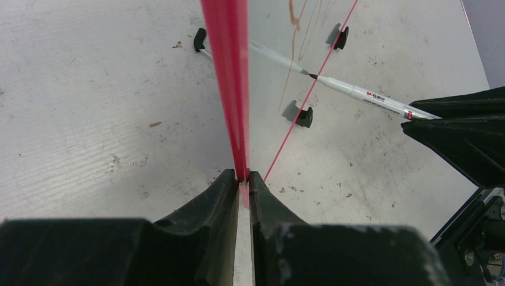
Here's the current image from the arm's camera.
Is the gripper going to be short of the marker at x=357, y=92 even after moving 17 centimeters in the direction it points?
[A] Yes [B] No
B
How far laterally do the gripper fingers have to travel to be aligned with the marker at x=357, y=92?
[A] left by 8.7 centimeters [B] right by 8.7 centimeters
B
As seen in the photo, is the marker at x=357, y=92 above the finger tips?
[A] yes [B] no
A
